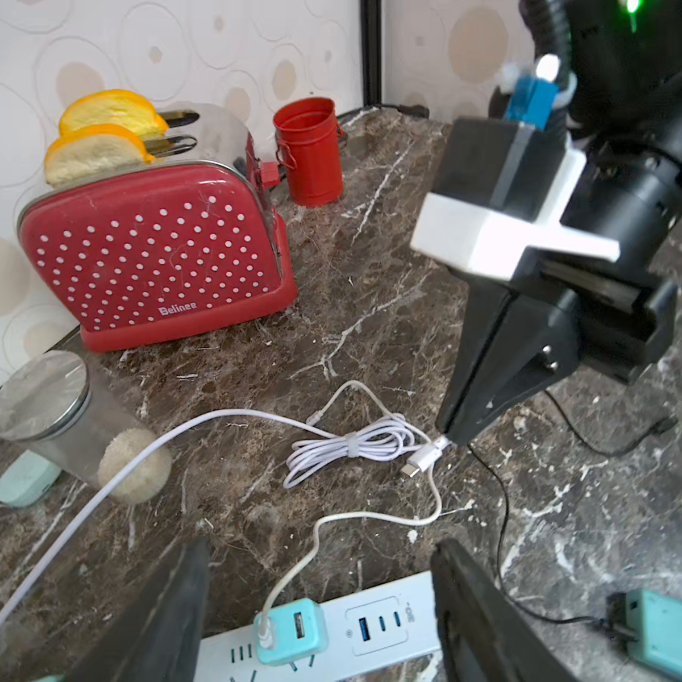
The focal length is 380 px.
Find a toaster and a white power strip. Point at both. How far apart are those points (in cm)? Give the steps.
Toaster: at (156, 245), depth ≈ 38.9 cm
White power strip: at (379, 623), depth ≈ 27.0 cm
Gap in the image plane ≈ 34.8 cm
Depth gap = 38.9 − 27.0 = 11.9 cm
Straight-line distance = √(gap in the image plane² + depth gap²) = √(34.8² + 11.9²) = 36.8 cm
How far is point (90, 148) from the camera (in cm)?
34.6
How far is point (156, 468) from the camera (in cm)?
36.6
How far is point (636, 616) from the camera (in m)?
0.263
